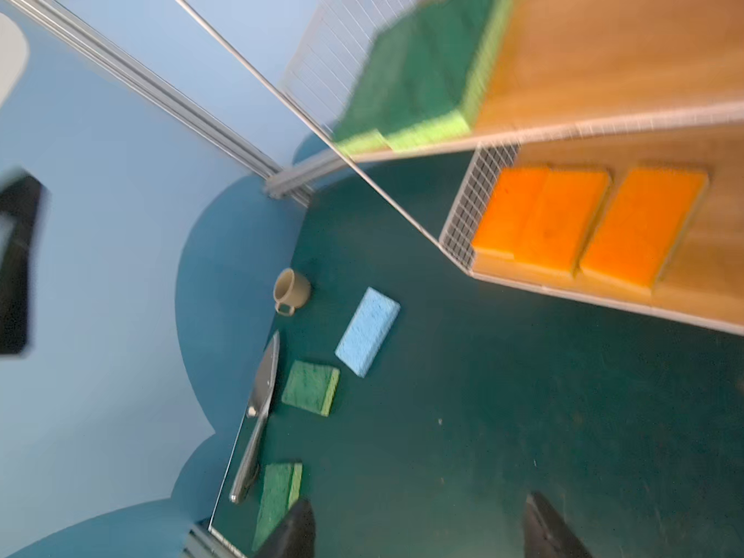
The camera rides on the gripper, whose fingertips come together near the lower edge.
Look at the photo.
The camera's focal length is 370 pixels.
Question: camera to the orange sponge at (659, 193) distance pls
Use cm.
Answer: 36.8 cm

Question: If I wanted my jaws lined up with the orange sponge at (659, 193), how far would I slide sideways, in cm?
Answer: 24.6 cm to the right

